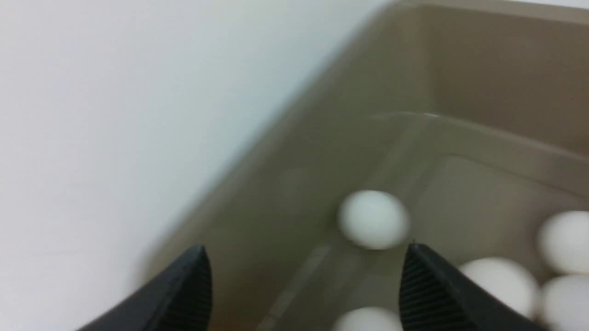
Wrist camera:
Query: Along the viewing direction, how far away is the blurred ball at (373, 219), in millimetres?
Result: approx. 274 millimeters
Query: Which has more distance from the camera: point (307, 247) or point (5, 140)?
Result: point (307, 247)
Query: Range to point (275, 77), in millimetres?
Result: approx. 274 millimeters
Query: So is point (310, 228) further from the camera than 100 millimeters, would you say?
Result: yes
